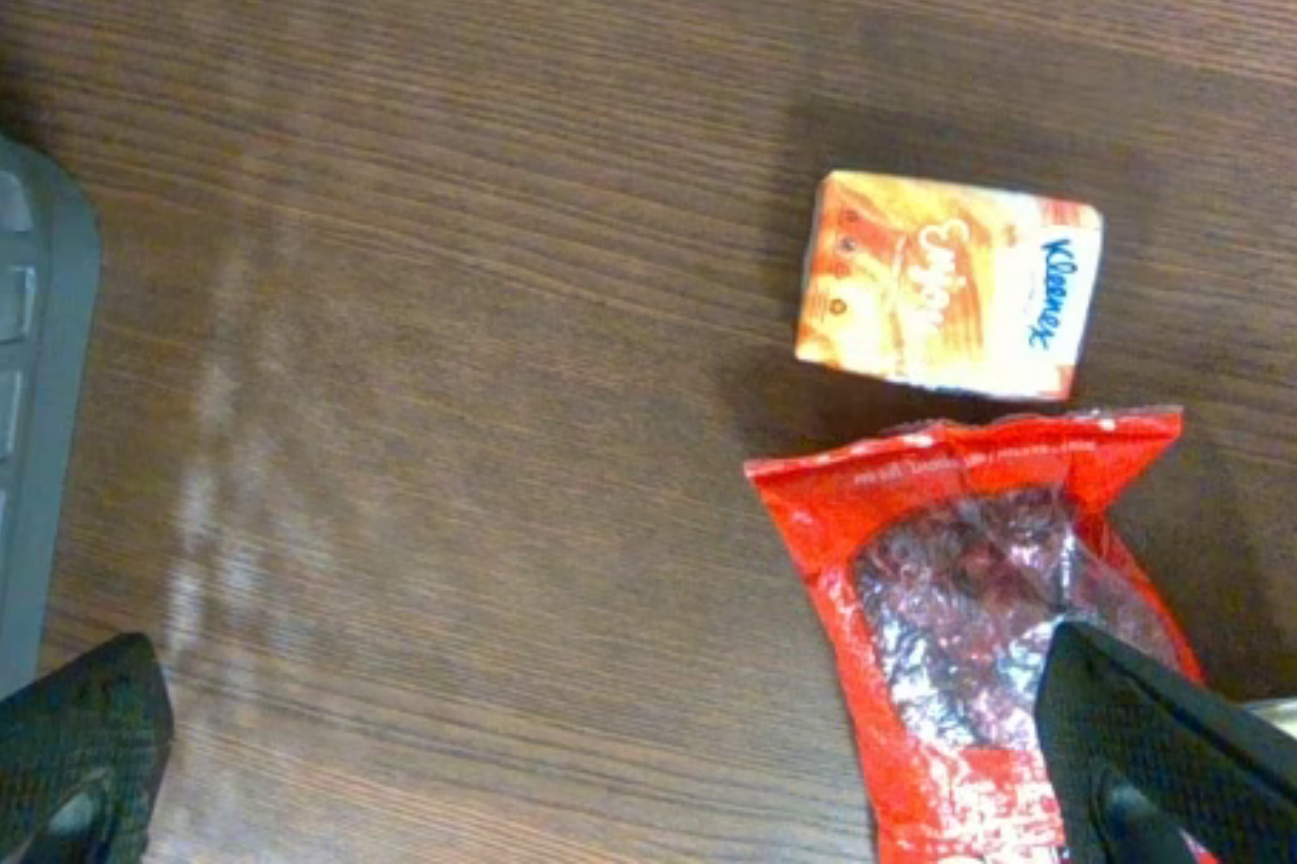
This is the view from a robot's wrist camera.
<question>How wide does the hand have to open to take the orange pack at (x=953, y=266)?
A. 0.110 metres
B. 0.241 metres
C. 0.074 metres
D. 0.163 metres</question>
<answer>C.</answer>
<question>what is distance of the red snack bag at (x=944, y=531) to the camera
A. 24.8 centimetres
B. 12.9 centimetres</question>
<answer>A.</answer>
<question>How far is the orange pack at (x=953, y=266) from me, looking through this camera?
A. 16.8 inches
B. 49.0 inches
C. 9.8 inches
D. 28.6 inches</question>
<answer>C.</answer>
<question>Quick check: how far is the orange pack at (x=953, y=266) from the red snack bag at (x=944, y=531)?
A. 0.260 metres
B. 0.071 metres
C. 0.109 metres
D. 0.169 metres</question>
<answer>B.</answer>
